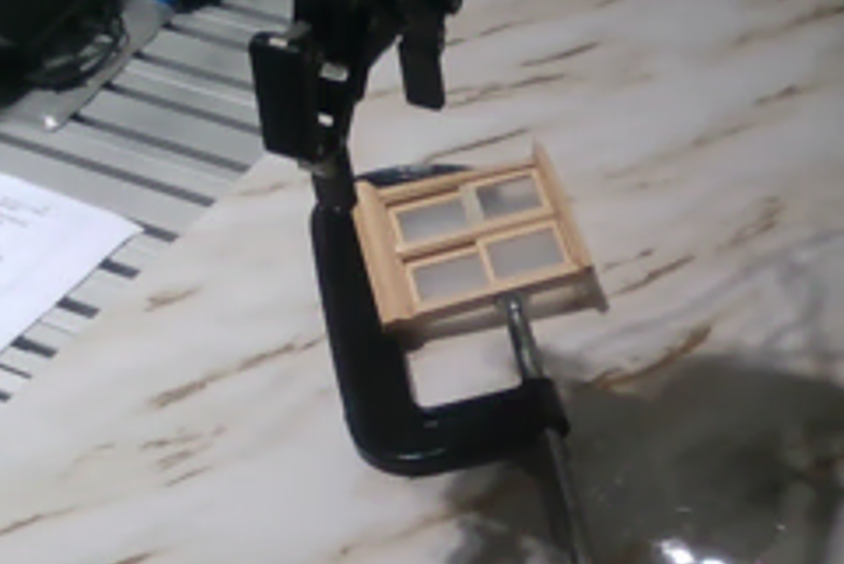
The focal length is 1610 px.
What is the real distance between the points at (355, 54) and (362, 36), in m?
0.009
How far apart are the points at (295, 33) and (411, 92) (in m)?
0.13
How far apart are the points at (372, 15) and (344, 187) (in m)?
0.09
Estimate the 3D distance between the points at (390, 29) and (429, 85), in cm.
6.8
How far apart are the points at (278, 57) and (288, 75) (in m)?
0.009
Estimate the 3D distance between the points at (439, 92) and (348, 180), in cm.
9.1
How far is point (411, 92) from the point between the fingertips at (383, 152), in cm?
4.5
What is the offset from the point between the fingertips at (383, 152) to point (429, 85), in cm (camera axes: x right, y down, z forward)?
2.2, -3.8, 1.4
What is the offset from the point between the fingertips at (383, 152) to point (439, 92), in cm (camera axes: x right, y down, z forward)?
2.8, -3.4, 1.4
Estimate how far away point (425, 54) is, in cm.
83.9
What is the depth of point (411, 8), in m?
0.78
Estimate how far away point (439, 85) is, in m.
0.85
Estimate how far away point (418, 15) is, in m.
0.80
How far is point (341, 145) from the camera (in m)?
0.78
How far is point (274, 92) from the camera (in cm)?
74.0
